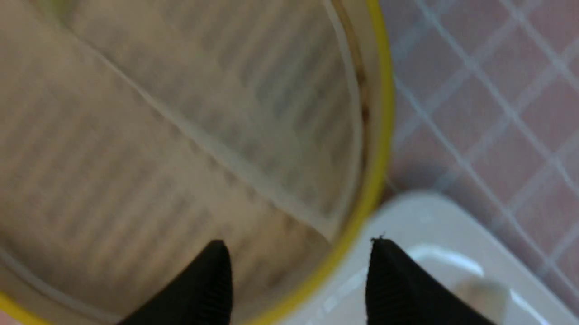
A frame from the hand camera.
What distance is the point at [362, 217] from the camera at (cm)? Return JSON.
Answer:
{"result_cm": 20.8}
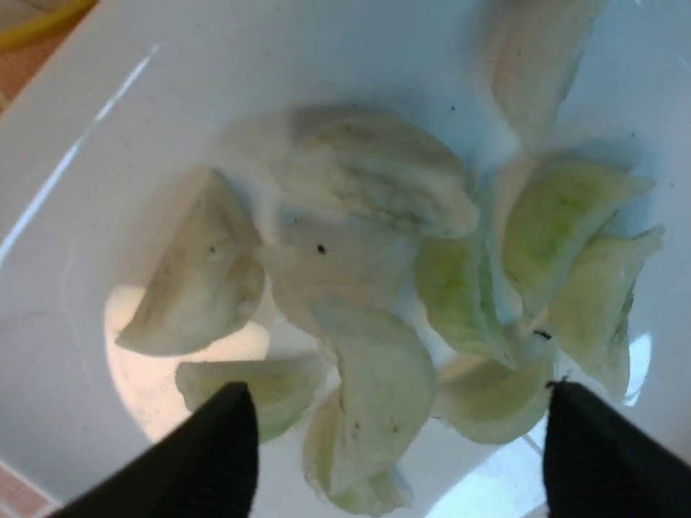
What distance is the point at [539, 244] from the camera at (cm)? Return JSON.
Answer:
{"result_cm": 19.2}
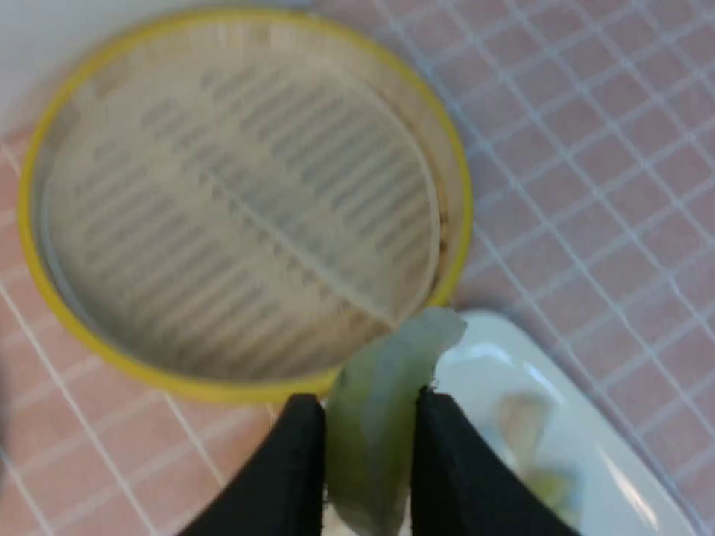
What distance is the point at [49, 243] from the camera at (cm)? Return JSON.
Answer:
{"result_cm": 37.6}
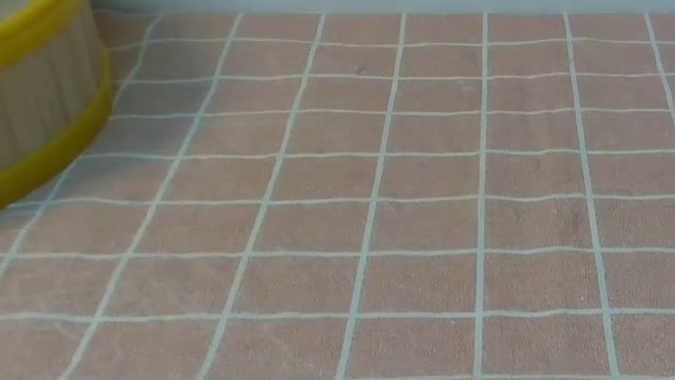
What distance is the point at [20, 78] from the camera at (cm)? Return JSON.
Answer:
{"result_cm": 44.2}
